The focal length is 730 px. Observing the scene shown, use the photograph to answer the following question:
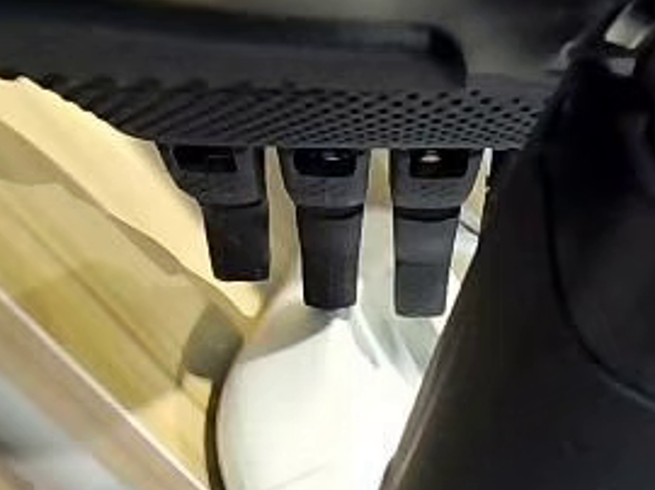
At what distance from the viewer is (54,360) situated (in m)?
0.164

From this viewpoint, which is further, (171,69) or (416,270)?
(416,270)

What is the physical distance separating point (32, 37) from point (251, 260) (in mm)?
96

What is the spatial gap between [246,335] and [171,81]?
5.29 inches

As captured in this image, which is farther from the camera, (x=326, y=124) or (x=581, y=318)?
(x=326, y=124)

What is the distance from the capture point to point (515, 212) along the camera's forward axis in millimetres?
58

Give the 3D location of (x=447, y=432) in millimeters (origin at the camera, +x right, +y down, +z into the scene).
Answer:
(11, 17, 67)

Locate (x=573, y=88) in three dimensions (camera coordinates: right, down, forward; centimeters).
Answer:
(1.9, -1.2, 5.6)

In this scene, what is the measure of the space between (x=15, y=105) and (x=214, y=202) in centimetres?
5.4

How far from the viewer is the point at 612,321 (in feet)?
0.168

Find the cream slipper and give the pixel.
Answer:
(314, 408)

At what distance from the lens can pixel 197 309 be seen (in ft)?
0.649

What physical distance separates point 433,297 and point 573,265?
0.112 metres

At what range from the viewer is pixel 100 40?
0.220 ft

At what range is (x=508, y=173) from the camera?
62 millimetres

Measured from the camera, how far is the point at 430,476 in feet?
0.226

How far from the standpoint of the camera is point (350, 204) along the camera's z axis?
153 mm

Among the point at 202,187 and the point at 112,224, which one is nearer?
the point at 202,187
